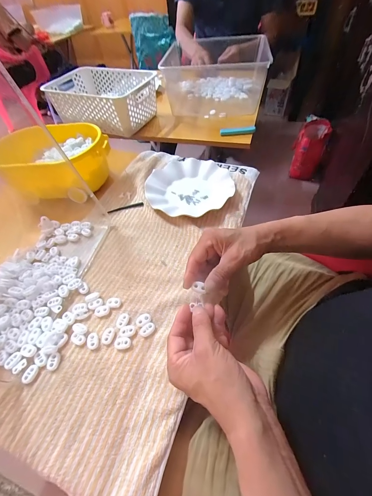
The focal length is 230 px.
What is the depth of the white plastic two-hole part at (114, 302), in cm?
35.6
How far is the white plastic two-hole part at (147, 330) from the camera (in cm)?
32.7
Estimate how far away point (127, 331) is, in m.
0.32
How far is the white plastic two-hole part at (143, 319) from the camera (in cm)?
33.6
